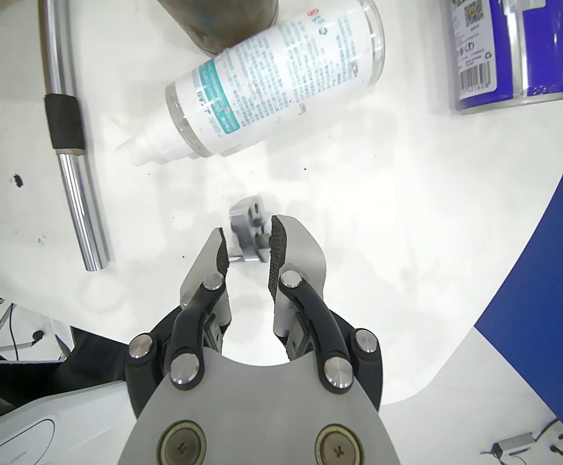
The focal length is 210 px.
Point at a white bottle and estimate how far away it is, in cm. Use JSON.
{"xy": [261, 83], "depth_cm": 8.7}
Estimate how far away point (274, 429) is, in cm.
4.7
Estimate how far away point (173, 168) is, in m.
0.14
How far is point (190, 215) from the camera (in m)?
0.15
